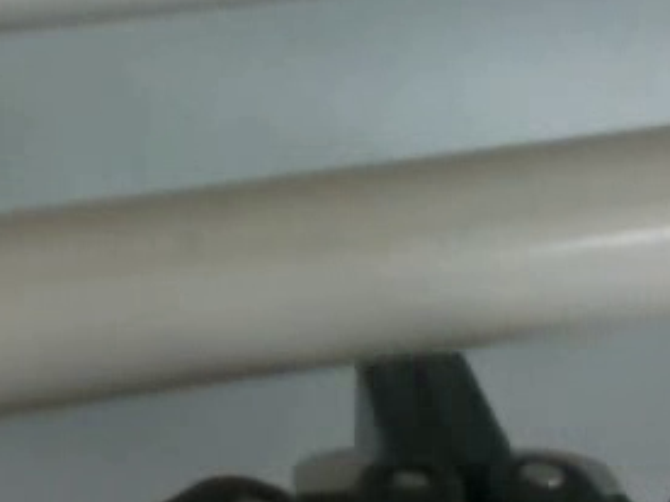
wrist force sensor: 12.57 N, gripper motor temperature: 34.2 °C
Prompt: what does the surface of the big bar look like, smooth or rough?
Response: it looks smooth, with a bit of a shine on it.

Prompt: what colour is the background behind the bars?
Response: it's a pale blue-grey.

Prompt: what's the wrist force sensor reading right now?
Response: the wrist force sensor reads 12.57 N.

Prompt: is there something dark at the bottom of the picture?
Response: yes, there is

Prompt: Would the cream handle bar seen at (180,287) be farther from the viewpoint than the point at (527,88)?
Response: No

